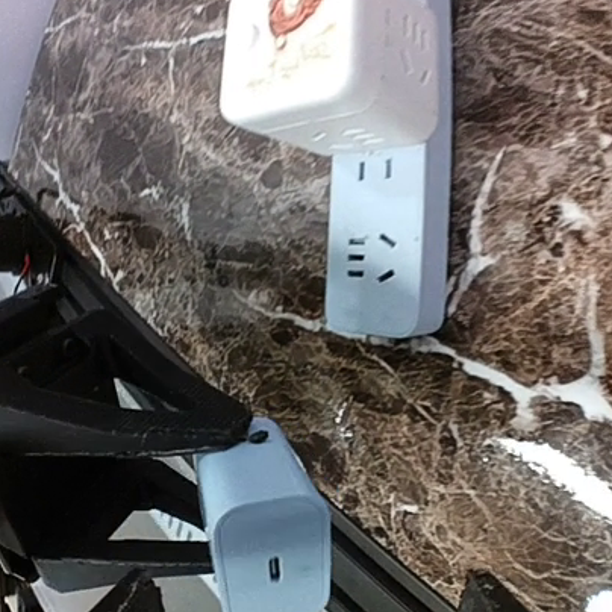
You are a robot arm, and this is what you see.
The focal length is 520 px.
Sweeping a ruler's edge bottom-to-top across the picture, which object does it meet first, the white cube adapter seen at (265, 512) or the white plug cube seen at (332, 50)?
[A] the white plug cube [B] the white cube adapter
[B] the white cube adapter
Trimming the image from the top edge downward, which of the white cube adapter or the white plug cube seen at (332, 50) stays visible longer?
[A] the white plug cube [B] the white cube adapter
[B] the white cube adapter
